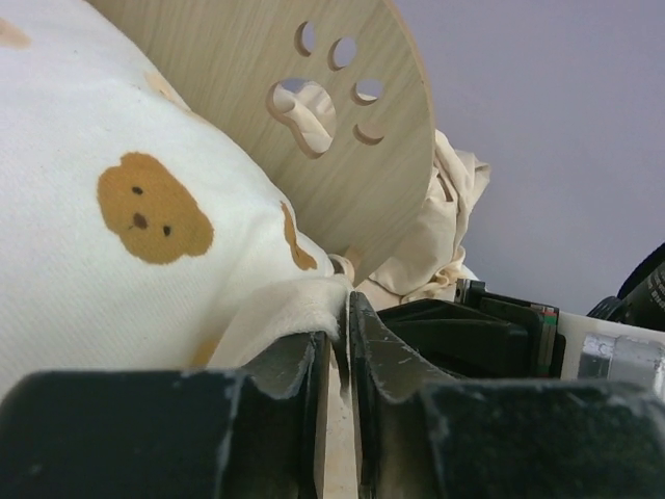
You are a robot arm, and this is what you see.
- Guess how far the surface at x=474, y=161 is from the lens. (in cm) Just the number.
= 53.3
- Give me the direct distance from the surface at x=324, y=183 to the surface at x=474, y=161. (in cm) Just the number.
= 33.0
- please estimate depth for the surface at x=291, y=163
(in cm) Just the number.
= 27.1
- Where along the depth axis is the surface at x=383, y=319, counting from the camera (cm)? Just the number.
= 26.1
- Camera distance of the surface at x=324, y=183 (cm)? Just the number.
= 27.1
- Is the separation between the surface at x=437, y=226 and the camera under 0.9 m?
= Yes
